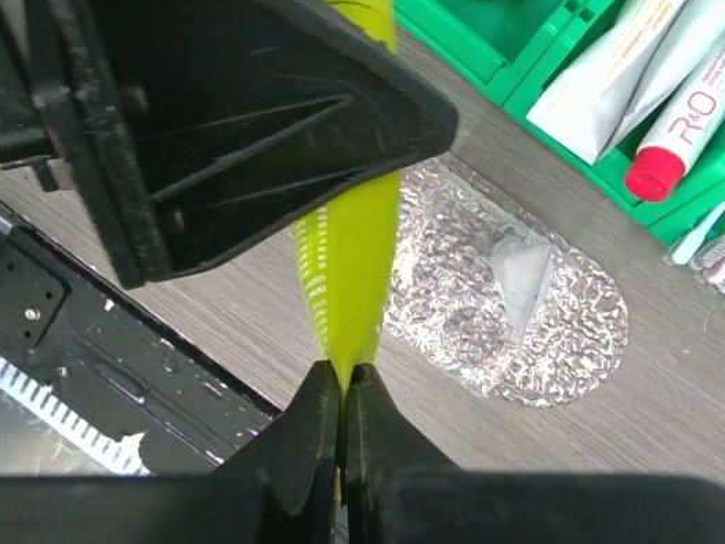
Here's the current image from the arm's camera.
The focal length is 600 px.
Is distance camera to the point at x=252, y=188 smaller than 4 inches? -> no
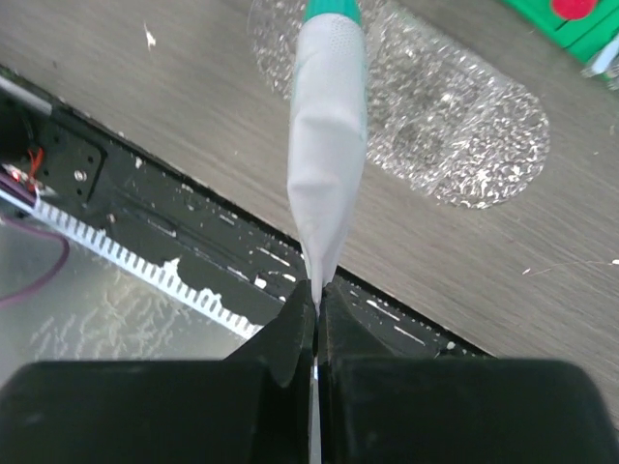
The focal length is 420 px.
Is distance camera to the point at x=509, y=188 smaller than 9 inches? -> no
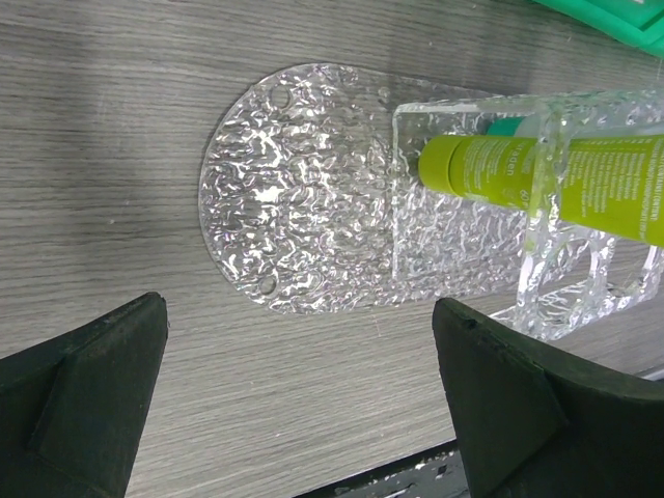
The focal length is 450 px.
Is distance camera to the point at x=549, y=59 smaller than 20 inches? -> yes
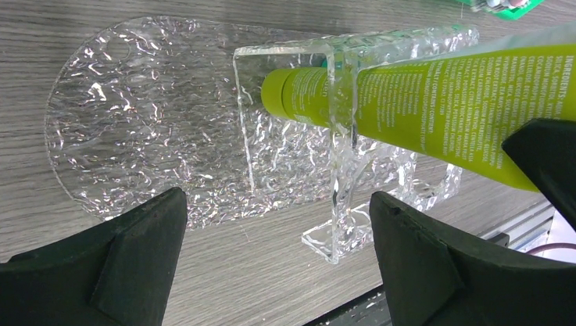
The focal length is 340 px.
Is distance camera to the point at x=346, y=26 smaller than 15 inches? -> yes
